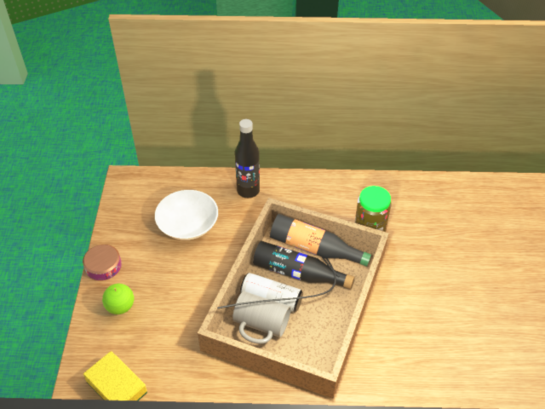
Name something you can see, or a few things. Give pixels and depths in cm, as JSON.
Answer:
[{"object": "can", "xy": [272, 290], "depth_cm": 152.3}, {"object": "bowl", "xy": [186, 214], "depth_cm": 173.0}]

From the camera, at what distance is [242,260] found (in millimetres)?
1553

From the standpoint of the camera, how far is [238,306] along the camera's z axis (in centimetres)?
148.0

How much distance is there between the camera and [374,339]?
1505mm

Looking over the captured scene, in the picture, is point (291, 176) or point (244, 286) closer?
point (244, 286)

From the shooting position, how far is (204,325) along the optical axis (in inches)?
56.69

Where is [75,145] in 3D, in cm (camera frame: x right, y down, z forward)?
(-90.0, -27.0, 315.6)

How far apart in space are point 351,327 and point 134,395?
0.46 metres

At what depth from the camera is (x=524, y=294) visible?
158.2 cm

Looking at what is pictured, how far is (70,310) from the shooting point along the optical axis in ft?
8.47

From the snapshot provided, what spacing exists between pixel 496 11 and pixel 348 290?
279.3 centimetres

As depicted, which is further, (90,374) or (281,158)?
(281,158)

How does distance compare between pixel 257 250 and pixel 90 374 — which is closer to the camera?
pixel 90 374

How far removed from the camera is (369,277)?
1.52 meters

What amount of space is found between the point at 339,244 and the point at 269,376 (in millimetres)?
330

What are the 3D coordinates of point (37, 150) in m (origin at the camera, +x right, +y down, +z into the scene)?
(-1.067, -0.245, 3.134)

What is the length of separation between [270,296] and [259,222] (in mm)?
190

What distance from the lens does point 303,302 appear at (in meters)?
1.56
